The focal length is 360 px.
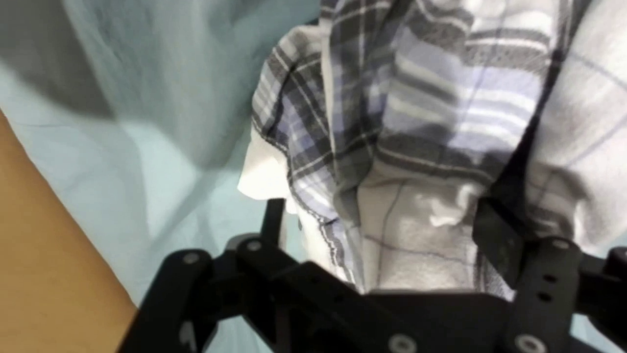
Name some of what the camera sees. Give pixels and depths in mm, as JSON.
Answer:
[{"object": "trousers", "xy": [431, 141], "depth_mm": 139}]

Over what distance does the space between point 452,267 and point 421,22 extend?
0.097 m

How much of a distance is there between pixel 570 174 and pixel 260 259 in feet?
0.348

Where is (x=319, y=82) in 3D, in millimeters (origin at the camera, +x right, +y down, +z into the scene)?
(2, -50, 190)

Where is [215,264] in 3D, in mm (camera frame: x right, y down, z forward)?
(-32, 27, 113)

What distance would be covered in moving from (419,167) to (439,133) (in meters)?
0.016

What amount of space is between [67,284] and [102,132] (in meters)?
0.141

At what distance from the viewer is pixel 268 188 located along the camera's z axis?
27.2 centimetres

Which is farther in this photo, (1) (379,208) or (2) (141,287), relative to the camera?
(2) (141,287)

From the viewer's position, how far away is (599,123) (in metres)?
0.113

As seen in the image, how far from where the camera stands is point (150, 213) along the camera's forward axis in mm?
283

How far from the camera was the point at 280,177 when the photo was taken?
0.845ft

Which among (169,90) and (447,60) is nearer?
(447,60)

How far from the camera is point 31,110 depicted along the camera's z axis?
220mm

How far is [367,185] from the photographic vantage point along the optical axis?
0.517ft

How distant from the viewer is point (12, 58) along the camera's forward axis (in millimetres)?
203

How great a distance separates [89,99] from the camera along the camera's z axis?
0.226 metres
